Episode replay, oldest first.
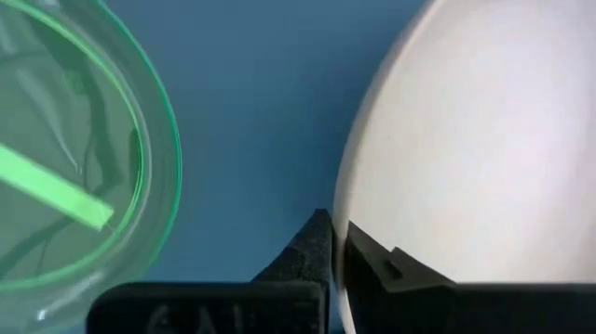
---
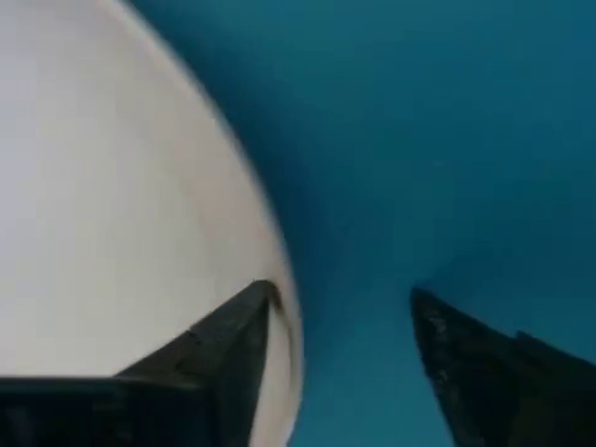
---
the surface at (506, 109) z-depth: 8 centimetres
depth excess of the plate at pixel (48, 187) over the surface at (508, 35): 4 centimetres
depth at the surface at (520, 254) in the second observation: 9 centimetres
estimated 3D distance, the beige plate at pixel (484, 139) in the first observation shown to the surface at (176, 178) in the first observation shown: 14 centimetres
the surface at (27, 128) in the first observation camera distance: 12 centimetres
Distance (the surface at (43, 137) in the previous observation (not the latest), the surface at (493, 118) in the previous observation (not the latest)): 19 centimetres
